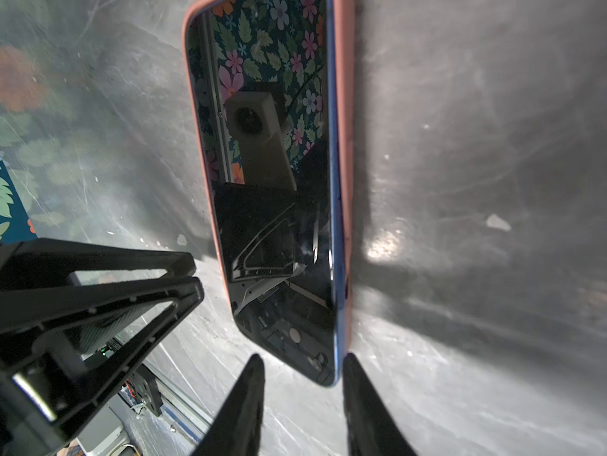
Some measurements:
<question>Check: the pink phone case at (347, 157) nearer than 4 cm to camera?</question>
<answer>Nope.</answer>
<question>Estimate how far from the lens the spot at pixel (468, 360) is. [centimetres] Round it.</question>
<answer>Around 10 cm.</answer>
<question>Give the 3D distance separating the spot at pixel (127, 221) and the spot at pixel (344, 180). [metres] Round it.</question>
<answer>Around 0.21 m.</answer>
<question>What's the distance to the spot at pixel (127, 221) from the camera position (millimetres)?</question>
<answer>Around 219 mm.</answer>
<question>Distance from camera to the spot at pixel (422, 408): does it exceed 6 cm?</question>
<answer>Yep.</answer>
